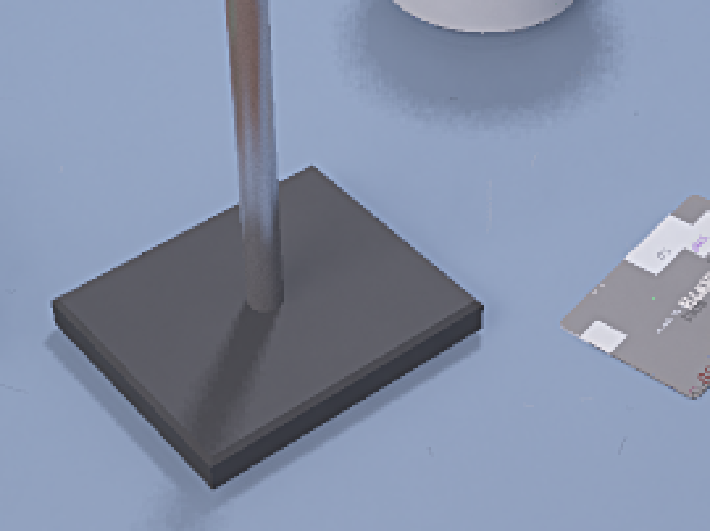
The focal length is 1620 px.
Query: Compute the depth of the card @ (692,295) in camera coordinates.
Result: 21.8 in
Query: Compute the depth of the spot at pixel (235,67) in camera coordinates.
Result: 18.2 in
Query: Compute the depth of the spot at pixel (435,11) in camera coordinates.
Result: 25.7 in
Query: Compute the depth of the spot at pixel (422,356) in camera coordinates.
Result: 20.7 in
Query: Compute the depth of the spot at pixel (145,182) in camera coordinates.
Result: 23.6 in
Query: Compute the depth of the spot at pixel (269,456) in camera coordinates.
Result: 19.7 in
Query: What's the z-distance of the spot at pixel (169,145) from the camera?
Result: 24.2 in
